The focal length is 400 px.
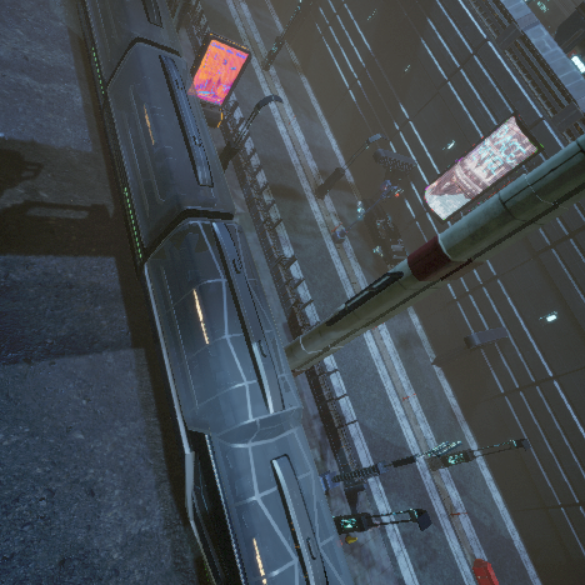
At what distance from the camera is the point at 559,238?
19285 millimetres

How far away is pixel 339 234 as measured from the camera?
24.7 metres

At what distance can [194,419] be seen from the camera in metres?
13.5

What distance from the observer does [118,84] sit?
17271 millimetres

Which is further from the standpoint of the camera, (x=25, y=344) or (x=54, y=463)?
(x=25, y=344)

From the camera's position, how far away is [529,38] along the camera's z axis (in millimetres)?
20519

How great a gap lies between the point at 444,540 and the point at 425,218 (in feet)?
59.0

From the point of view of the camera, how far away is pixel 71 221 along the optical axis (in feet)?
57.2

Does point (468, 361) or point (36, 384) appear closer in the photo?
point (36, 384)

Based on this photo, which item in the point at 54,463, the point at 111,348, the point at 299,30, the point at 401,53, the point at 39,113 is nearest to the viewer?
the point at 54,463

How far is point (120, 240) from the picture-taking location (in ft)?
59.8

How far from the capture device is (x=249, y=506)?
11026 millimetres

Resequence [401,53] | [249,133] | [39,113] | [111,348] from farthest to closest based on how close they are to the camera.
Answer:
[401,53]
[249,133]
[39,113]
[111,348]

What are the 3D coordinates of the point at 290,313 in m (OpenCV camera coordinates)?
(-0.01, 1.01, 19.58)

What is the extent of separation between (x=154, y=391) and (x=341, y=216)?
16.6 m

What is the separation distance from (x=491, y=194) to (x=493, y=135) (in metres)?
3.28

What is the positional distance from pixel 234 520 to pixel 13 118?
1881 centimetres

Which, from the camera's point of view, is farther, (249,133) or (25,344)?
(249,133)

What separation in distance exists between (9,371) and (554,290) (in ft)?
77.6

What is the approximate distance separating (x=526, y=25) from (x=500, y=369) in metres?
19.0

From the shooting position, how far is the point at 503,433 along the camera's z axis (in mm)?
22069

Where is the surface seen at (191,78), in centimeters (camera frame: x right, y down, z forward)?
(-503, -1093, 2081)

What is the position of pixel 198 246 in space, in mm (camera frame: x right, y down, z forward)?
(-3542, -1749, 15619)
